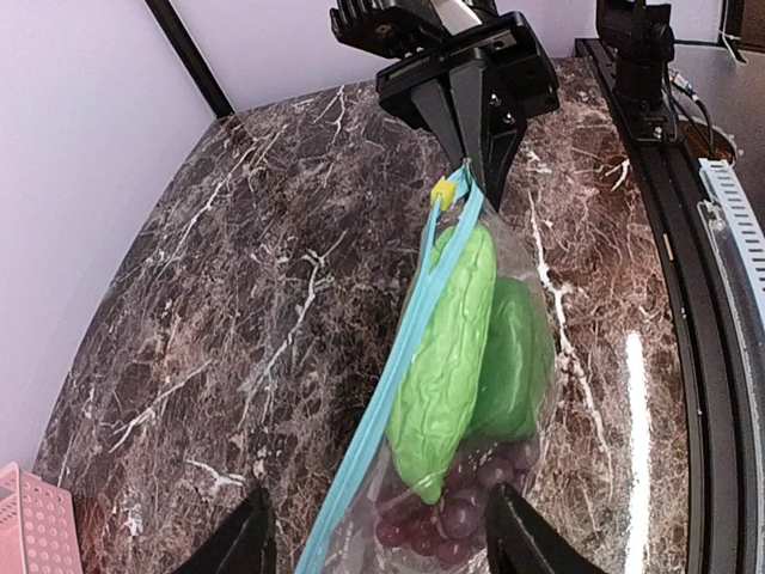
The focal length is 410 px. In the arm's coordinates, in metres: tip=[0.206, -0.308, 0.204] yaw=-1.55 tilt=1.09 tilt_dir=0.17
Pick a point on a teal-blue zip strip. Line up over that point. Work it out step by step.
Teal-blue zip strip: pixel (428, 287)
Spot straight below the gripper: (461, 533)
Error right in the image ≈ 0.014 m, ignoring height (the point only appears left of the landing spot because of the viewpoint)
Error up in the image ≈ 0.082 m
Image right, in the arm's axes = (cos(yaw), sin(yaw)) = (cos(-1.55), sin(-1.55)) = (0.021, -1.000)
Image up, in the arm's axes = (-sin(yaw), cos(yaw)) = (1.000, 0.021)
Move = error right * image right + error up * image up = 0.014 * (0.021, -1.000) + 0.082 * (1.000, 0.021) = (0.082, -0.012) m
New position = tip + move = (0.206, -0.308) + (0.082, -0.012) = (0.288, -0.320) m
Length of the move = sqrt(0.082^2 + (-0.012)^2) = 0.083 m
Lined up before the move (within 0.02 m)? 0.083 >= 0.02, so no
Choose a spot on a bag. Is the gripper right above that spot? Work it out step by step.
Bag: pixel (452, 417)
Spot straight below the gripper: (461, 533)
Error right in the image ≈ 0.016 m, ignoring height (the point only appears left of the landing spot because of the viewpoint)
Error up in the image ≈ 0.034 m
Image right, in the arm's axes = (cos(yaw), sin(yaw)) = (cos(-1.55), sin(-1.55)) = (0.021, -1.000)
Image up, in the arm's axes = (-sin(yaw), cos(yaw)) = (1.000, 0.021)
Move = error right * image right + error up * image up = 0.016 * (0.021, -1.000) + 0.034 * (1.000, 0.021) = (0.034, -0.015) m
New position = tip + move = (0.206, -0.308) + (0.034, -0.015) = (0.240, -0.323) m
Length of the move = sqrt(0.034^2 + (-0.015)^2) = 0.037 m
Lined up (within 0.02 m)? 0.037 >= 0.02, so no
